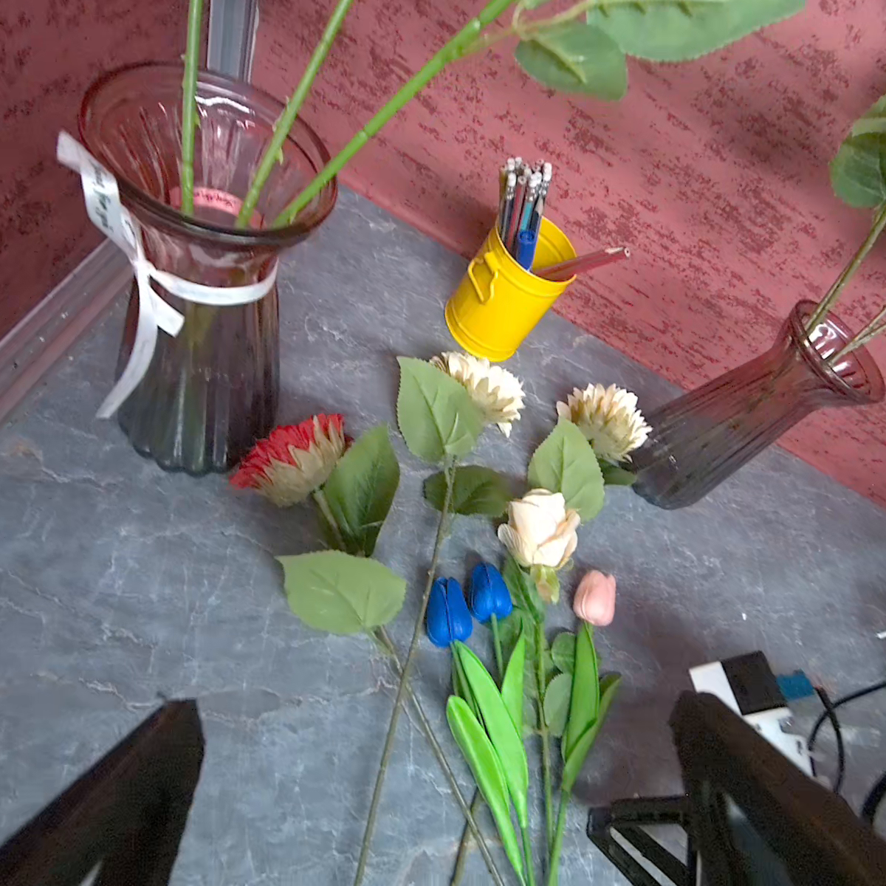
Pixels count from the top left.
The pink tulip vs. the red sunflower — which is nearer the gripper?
the red sunflower

